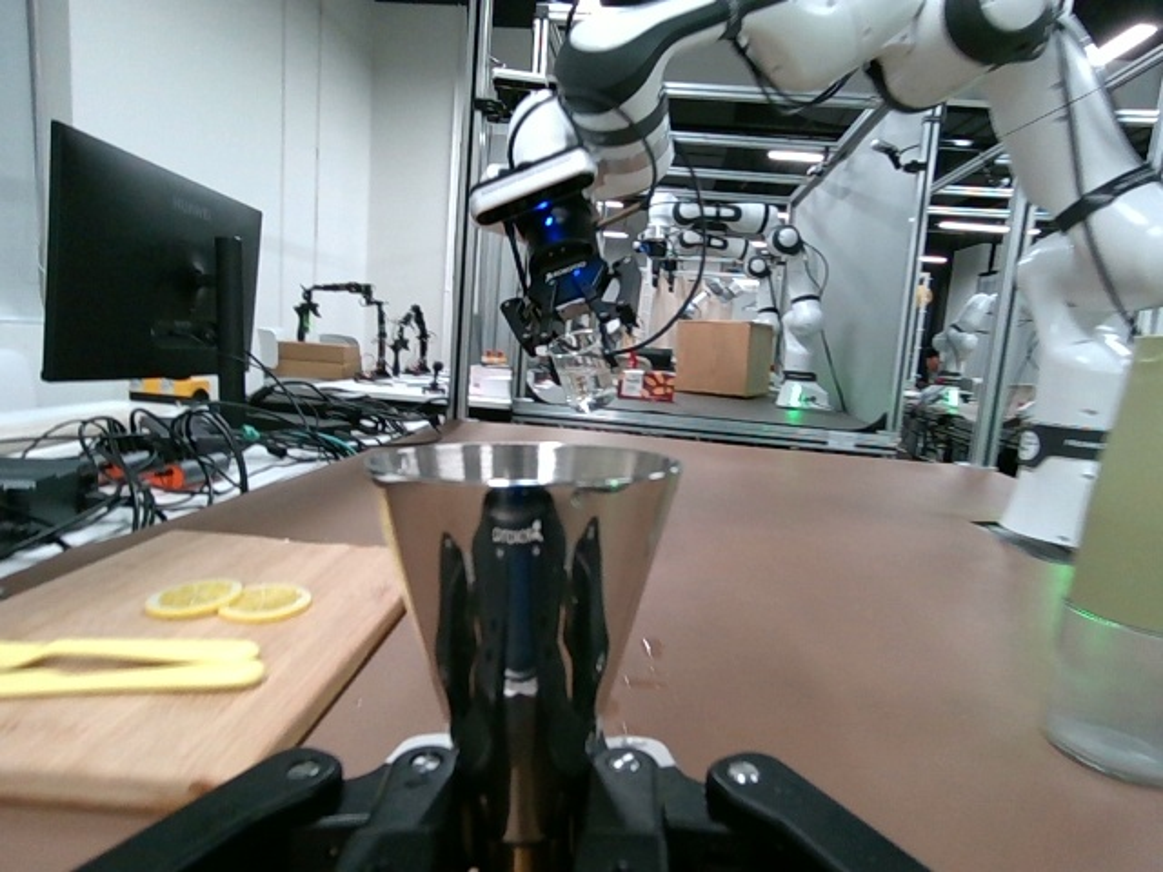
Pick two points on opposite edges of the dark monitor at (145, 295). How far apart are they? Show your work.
Actual size ~ 30.9 cm
Edge pixels: (139, 376), (157, 166)
Size in pixels = sqrt((157 - 139)**2 + (376 - 166)**2) = 211 px
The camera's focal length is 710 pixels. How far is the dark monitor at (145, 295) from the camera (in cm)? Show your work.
Distance = focal length * actual size / size in pixels = 710 * 30.9 / 211 = 104.0 cm
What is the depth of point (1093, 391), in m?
0.789
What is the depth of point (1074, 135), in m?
0.676
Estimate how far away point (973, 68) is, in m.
0.651
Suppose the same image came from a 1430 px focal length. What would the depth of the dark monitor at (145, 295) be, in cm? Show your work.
Distance = focal length * actual size / size in pixels = 1430 * 30.9 / 211 = 209.4 cm
